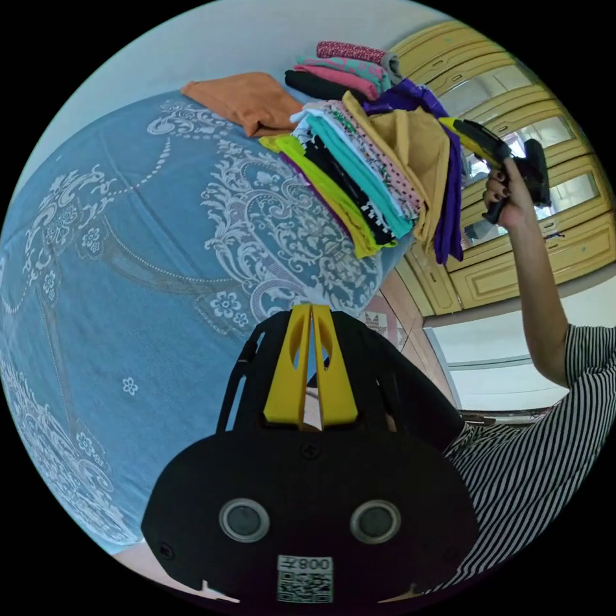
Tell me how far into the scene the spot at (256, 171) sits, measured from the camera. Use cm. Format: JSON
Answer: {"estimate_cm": 32}
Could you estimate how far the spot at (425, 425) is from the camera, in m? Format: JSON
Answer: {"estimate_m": 0.25}
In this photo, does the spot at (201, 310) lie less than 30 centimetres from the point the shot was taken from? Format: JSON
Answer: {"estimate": true}
